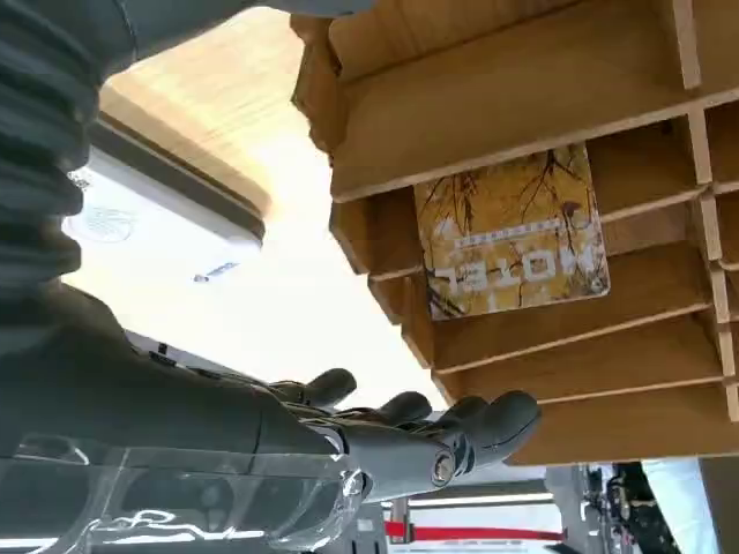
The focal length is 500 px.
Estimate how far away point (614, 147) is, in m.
0.156
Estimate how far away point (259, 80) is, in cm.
21.9
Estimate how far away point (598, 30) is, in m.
0.144
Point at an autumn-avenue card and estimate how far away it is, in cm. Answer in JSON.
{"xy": [507, 214], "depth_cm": 15.4}
